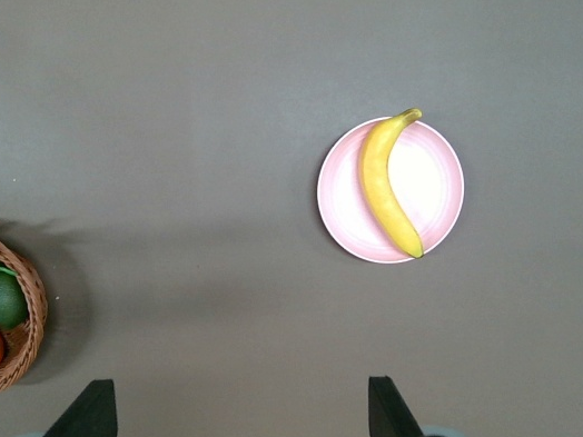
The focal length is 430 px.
**Question:** Locate a yellow banana and estimate the distance from the camera (centimeters).
**Answer:** (x=384, y=184), 56.3 cm

**Question:** From this vantage point, how far off is the spot at pixel (x=231, y=252) in centimeters? Tell me briefly.
**Answer:** Looks like 61.0 cm.

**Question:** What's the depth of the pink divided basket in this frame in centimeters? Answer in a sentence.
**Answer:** The camera can't see the pink divided basket from here.

**Question:** Where in the image do you see a brown wicker basket, and how far from the camera (in centimeters)?
**Answer:** (x=29, y=294), 53.7 cm

**Question:** If I'm looking through this camera, how far away is the spot at pixel (x=13, y=132) in centimeters? Answer in a sentence.
**Answer:** The depth is 58.1 cm.

